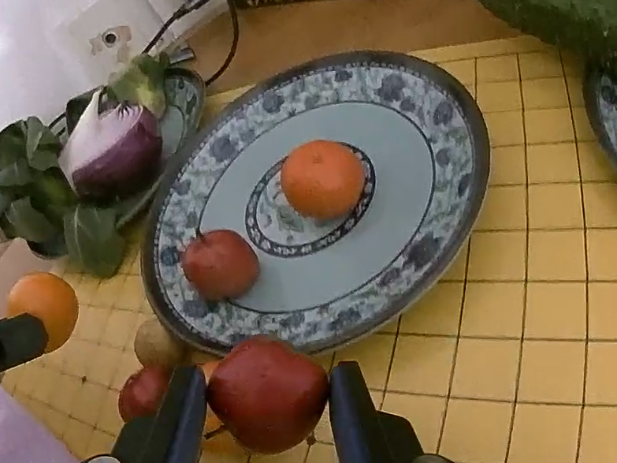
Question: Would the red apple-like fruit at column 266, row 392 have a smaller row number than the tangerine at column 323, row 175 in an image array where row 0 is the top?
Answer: no

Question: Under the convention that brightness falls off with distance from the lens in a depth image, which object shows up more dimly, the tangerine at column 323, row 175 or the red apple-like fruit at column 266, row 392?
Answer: the tangerine

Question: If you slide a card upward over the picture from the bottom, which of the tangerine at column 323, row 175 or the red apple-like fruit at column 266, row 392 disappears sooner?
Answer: the red apple-like fruit

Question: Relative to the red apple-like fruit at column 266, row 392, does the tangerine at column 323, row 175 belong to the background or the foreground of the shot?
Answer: the background

